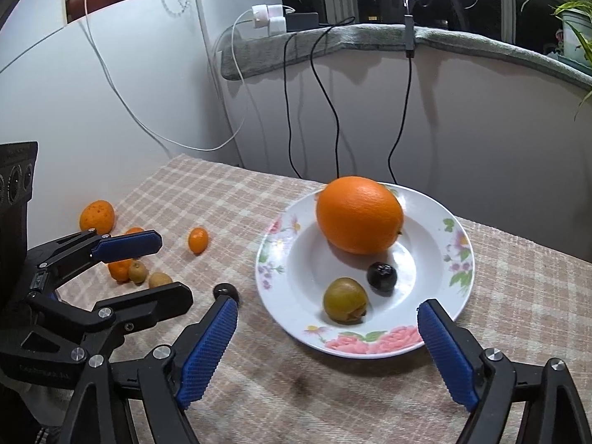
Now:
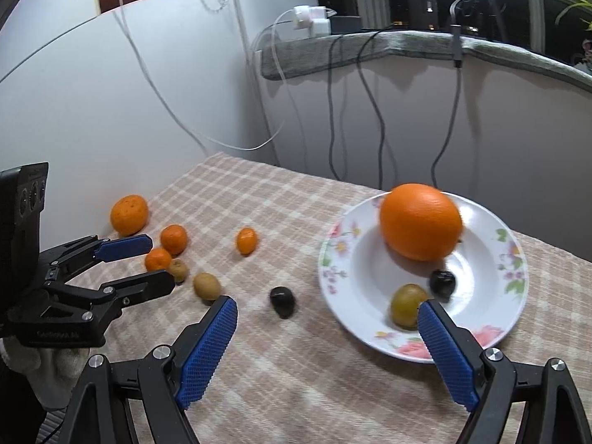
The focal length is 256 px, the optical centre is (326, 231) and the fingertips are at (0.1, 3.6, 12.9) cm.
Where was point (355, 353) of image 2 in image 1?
[293, 348]
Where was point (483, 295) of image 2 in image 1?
[426, 287]
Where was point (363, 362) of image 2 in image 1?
[300, 356]
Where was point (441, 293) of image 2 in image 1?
[381, 287]
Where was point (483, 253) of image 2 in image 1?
[429, 245]
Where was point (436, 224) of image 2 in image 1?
[369, 216]
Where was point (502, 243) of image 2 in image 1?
[449, 233]
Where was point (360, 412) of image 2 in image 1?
[298, 406]
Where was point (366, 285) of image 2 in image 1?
[304, 280]
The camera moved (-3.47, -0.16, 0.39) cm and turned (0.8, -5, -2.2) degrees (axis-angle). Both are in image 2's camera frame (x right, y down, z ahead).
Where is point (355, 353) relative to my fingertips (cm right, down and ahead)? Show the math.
Match in image 1: (293, 348)
Lens distortion: too large to triangulate
Estimated depth ~ 17.6 cm
Right of the camera ~ 2.2 cm
Down from the camera ~ 9.2 cm
From the fingertips = (right, down, depth) - fingertips = (2.2, 9.2, 17.6) - (0.1, 3.6, 12.9) = (2.1, 5.6, 4.7) cm
Between the fingers? no
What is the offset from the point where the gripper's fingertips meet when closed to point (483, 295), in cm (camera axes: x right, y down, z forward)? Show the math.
Match in image 1: (426, 287)
Lens distortion: too large to triangulate
Estimated depth ~ 17.7 cm
Right of the camera ~ 13.0 cm
Down from the camera ~ 5.2 cm
From the fingertips = (right, down, depth) - fingertips = (13.0, 5.2, 17.7) - (0.1, 3.6, 12.9) = (12.9, 1.6, 4.8) cm
Between the fingers? no
